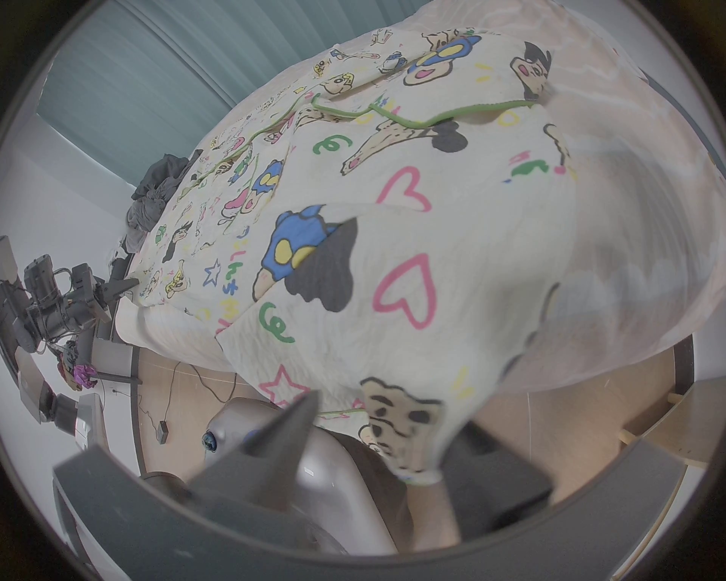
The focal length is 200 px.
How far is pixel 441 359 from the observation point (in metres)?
0.057

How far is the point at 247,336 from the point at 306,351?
1.28 inches

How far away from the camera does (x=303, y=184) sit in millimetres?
89

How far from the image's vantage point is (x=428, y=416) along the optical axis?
6.0cm

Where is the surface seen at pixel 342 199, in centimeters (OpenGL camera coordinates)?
(-0.8, 3.7, -7.4)

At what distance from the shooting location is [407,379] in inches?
2.46

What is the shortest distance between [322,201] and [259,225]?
45 mm

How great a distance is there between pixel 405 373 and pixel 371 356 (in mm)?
14

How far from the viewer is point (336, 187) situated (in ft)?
0.256

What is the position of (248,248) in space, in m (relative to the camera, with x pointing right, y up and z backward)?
(-0.064, 0.024, -0.099)

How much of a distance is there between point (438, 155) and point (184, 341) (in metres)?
0.258

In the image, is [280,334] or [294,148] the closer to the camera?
[280,334]

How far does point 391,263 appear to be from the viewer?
6.3 cm

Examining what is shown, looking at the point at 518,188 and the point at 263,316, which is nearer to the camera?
the point at 518,188

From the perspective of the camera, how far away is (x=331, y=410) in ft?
0.332

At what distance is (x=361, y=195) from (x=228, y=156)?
0.271 metres

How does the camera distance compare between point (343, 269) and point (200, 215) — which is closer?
point (343, 269)

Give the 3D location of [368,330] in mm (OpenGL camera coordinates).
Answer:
(2, -14, -68)

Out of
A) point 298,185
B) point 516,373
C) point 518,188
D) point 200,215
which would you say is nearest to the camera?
point 518,188

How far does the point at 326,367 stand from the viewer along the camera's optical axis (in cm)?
8.2

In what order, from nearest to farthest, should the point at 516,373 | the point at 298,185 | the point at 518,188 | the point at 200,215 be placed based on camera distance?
the point at 518,188 < the point at 516,373 < the point at 298,185 < the point at 200,215

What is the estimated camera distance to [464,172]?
5.7 cm

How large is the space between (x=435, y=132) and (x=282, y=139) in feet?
0.464
